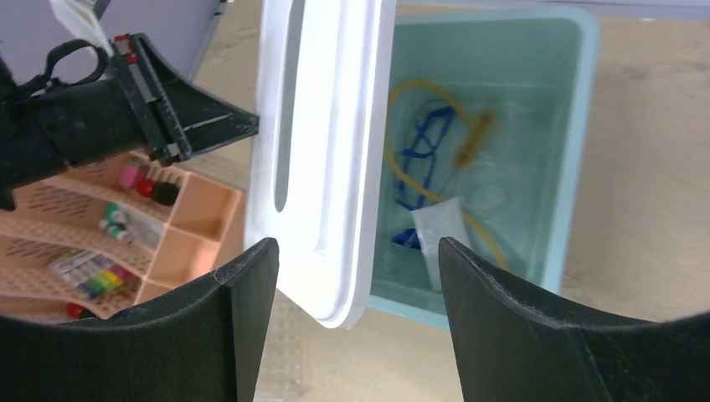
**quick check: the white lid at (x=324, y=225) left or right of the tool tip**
left

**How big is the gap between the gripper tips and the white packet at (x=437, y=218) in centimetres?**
27.6

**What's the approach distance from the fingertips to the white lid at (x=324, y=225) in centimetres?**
4.2

